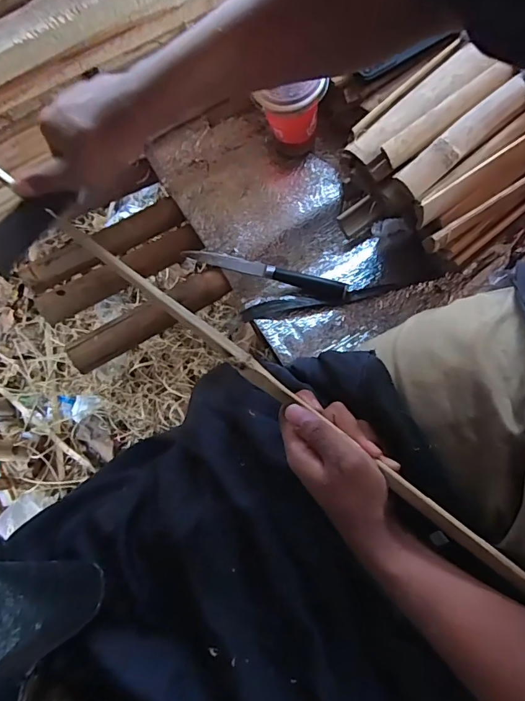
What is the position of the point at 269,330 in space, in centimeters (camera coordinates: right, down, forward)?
(1.0, -2.6, 57.9)

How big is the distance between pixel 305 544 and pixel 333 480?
10.3 centimetres

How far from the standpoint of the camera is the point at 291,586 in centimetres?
40.5

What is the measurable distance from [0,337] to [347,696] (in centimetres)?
110.2

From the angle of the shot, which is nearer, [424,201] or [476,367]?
[476,367]

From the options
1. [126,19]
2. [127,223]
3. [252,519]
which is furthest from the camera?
[127,223]

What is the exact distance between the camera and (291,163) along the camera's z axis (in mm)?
639

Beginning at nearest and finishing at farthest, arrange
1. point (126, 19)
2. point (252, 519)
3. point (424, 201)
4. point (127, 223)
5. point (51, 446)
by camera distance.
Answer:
point (252, 519)
point (424, 201)
point (126, 19)
point (127, 223)
point (51, 446)

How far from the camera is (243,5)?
1.094 feet

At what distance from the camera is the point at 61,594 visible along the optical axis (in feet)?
1.381

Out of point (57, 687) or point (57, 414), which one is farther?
point (57, 414)

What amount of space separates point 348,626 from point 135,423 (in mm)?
766

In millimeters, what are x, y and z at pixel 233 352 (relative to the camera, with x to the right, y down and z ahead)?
(-25, 1, 391)

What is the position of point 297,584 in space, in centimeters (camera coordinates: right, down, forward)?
(3.2, 21.1, 40.4)

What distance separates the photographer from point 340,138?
2.050ft

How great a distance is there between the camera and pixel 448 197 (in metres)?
0.477

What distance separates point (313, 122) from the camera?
0.588 meters

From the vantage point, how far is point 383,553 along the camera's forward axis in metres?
0.350

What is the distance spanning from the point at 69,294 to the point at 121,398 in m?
0.476

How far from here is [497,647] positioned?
313mm

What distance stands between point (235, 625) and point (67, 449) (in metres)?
0.779

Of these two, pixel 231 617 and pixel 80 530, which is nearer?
pixel 231 617

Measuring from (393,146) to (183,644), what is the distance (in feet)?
1.750
